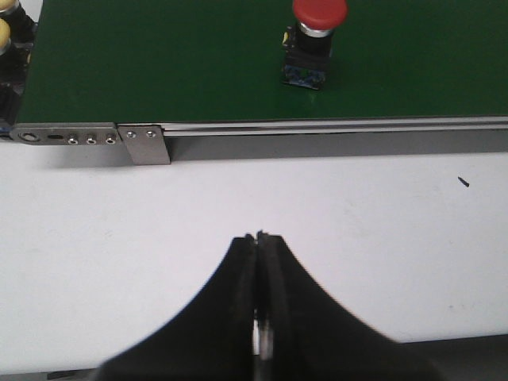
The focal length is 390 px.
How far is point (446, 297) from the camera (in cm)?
33.2
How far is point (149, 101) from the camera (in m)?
0.32
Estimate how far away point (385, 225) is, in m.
0.36
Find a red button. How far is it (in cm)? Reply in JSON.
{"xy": [321, 15], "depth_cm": 27.6}
